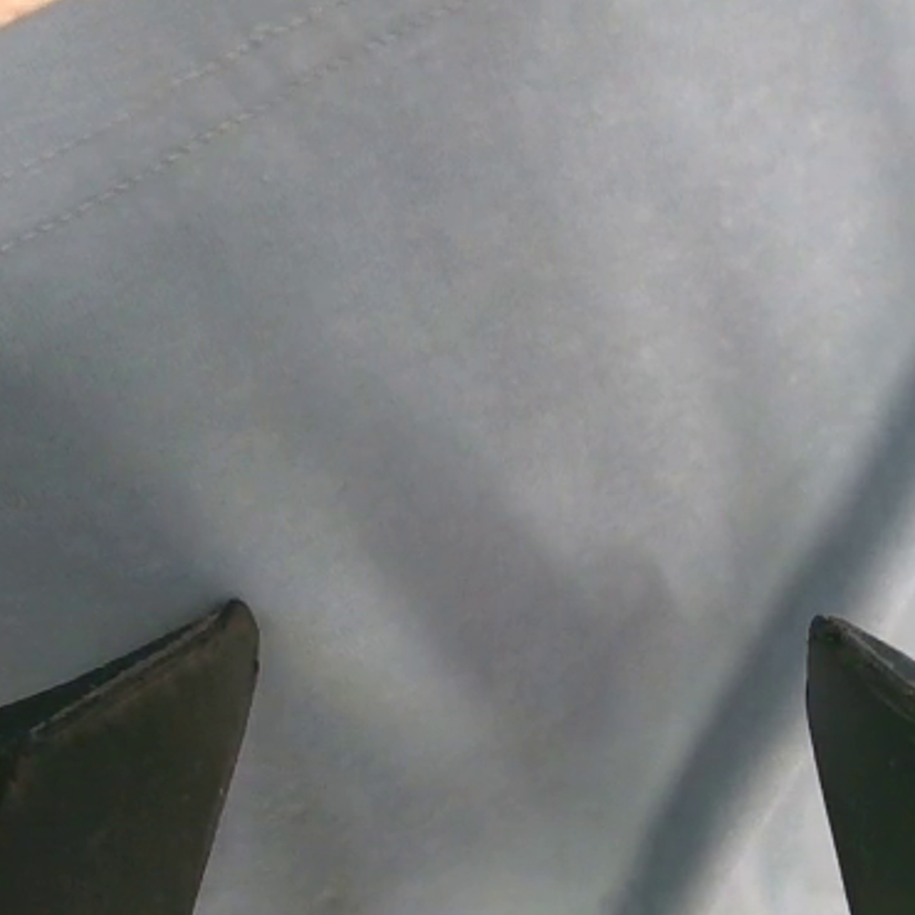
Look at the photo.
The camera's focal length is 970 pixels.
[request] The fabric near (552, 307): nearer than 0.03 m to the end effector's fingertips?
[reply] nope
